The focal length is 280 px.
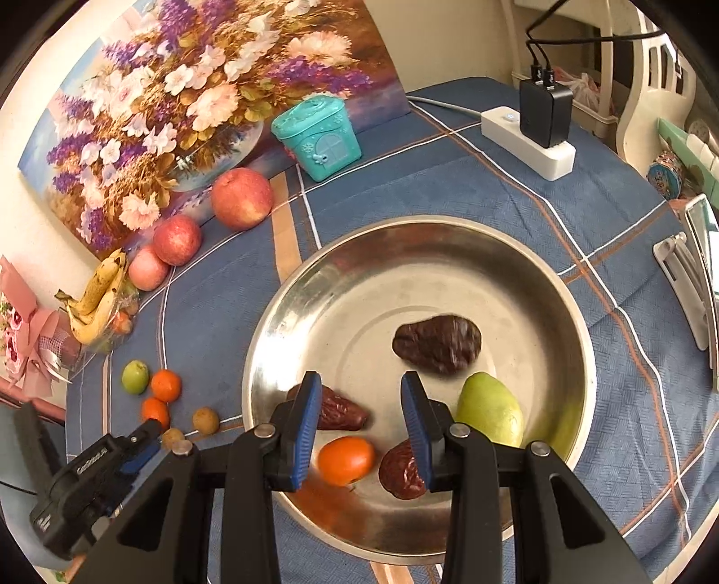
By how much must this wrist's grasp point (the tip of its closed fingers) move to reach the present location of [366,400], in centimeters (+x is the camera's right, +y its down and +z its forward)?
(0.4, 2.8, 5.8)

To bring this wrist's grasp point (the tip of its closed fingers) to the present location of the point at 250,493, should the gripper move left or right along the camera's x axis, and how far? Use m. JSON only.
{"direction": "left", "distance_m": 0.027}

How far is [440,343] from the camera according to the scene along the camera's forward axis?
0.155 metres

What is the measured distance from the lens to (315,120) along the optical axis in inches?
9.44

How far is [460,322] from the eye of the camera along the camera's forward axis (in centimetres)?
15.6

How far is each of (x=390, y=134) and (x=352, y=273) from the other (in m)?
0.229

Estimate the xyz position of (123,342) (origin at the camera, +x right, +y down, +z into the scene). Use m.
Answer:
(-0.399, 0.058, 0.340)

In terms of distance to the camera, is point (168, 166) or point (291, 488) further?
point (168, 166)

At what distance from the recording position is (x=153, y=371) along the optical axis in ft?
0.922

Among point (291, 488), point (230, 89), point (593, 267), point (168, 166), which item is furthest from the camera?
point (168, 166)

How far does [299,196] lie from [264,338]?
18.8cm

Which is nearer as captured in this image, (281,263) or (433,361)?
(433,361)

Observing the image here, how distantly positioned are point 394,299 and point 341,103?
227mm

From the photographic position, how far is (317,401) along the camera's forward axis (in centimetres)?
10.6

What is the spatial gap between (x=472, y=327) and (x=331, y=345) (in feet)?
0.356

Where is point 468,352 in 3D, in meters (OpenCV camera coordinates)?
(0.064, 0.026, 0.150)

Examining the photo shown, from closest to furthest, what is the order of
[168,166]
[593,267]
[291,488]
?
[291,488], [593,267], [168,166]

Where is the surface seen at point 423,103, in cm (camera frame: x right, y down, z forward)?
(9.9, -31.5, 32.8)

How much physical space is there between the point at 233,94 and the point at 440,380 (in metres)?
0.398

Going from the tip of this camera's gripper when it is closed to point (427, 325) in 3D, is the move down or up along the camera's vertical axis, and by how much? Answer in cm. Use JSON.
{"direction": "up", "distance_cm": 2.6}

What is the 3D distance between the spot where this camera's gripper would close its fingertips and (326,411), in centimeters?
5.5

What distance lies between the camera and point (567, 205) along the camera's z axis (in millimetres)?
185

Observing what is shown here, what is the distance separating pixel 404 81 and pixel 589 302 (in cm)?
43.1

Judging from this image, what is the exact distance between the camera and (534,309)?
15.9 cm

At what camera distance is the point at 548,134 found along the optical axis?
173 millimetres

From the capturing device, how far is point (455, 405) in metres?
0.165

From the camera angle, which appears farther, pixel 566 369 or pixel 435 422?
pixel 566 369
